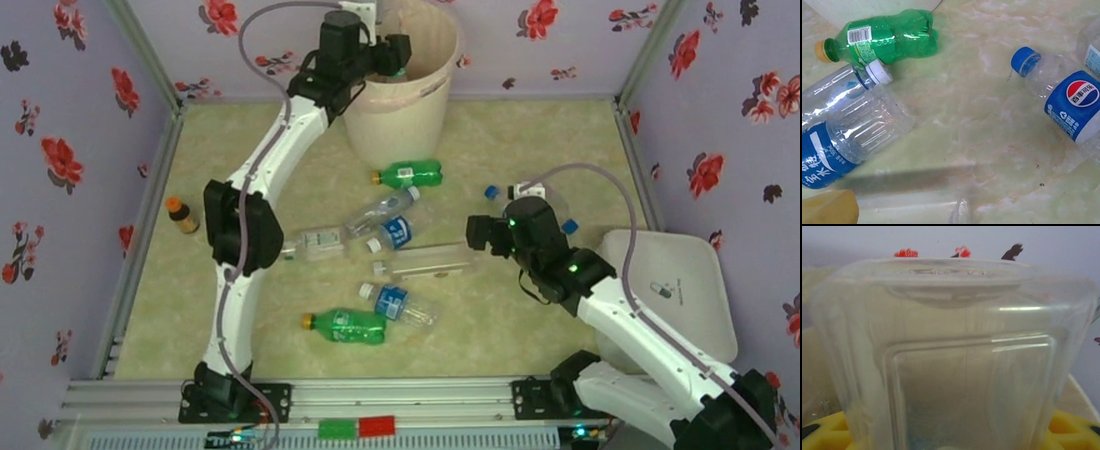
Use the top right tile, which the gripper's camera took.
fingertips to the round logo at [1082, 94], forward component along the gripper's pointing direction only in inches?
5.1 inches from the fingertips.
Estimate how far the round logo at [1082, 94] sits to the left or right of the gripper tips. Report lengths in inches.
About 3.6 inches to the right, I think.
